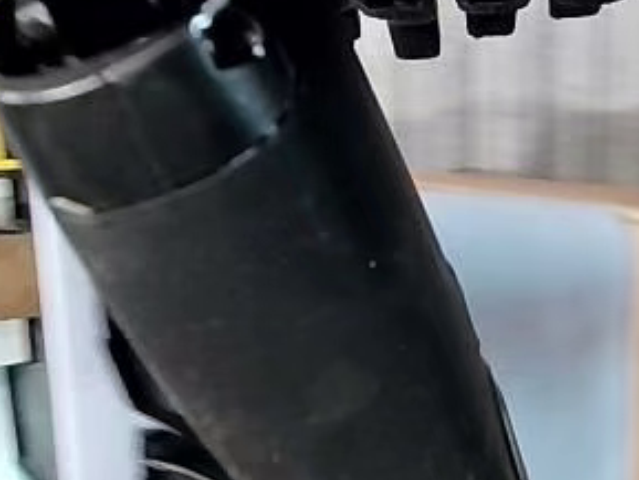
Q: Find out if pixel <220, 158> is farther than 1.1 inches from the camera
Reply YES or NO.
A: YES
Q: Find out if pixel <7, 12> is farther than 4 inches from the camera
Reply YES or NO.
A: NO
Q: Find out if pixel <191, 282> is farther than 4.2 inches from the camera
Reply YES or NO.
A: NO
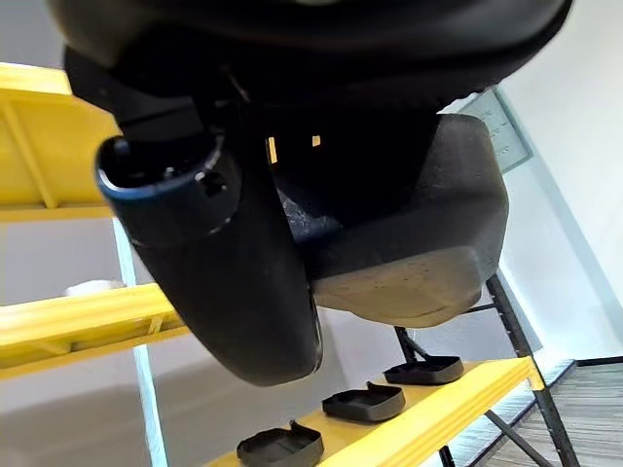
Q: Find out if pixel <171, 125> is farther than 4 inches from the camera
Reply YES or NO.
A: NO
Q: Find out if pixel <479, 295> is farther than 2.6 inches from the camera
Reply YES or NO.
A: YES
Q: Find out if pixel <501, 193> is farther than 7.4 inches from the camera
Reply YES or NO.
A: NO
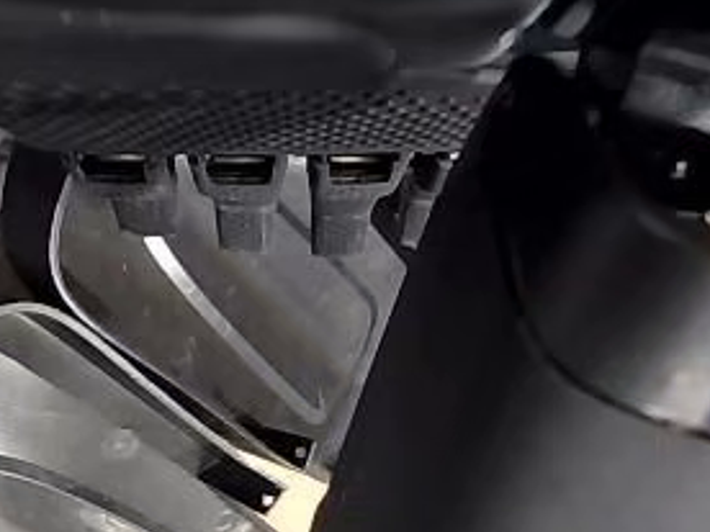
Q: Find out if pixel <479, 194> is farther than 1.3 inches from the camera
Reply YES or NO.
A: YES
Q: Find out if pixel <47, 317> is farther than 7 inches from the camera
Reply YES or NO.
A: YES
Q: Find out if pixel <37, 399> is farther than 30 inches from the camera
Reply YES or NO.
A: NO
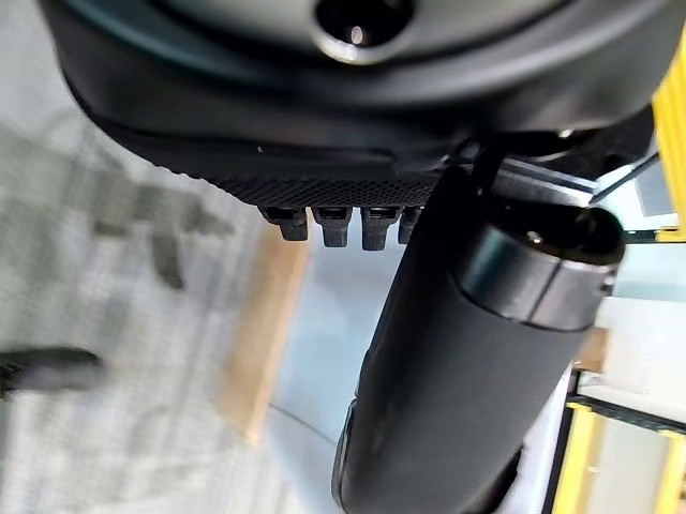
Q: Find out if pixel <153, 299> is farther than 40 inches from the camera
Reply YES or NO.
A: NO
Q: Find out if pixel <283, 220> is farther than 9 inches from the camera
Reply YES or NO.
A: NO
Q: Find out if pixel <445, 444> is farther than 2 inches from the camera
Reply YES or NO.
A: YES
